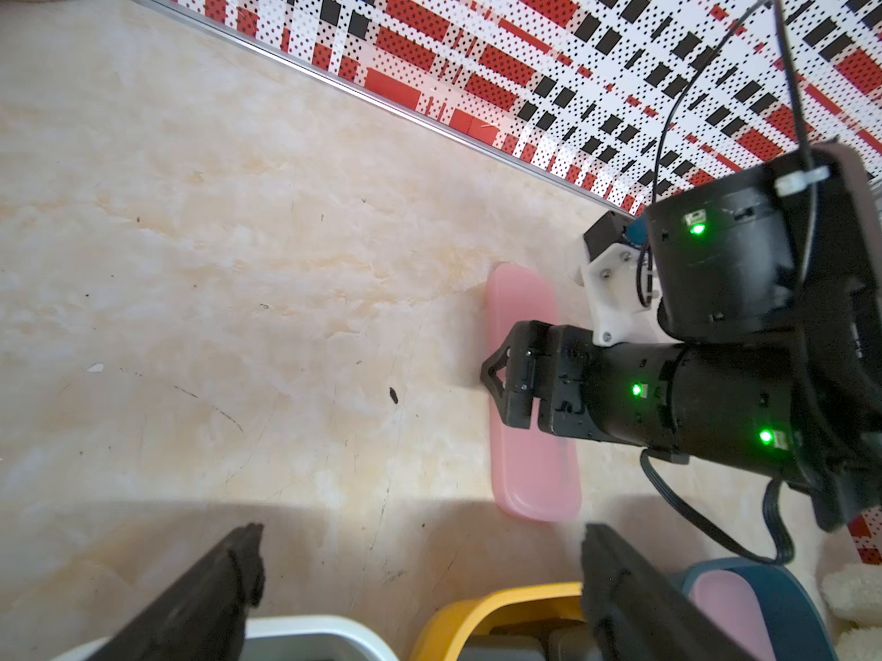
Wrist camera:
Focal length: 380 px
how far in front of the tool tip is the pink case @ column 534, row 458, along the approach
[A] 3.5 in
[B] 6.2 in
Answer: B
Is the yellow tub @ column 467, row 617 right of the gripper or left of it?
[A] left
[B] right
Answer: B
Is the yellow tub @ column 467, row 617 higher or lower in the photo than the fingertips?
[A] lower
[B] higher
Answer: A
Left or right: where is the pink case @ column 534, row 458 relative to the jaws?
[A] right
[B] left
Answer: A
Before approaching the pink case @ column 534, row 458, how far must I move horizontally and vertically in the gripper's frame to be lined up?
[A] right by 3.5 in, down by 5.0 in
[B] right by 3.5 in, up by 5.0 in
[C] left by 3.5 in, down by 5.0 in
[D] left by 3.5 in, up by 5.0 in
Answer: A
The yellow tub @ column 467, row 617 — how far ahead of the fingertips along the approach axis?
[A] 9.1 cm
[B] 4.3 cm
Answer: B
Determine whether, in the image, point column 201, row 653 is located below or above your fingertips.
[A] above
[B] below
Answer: B
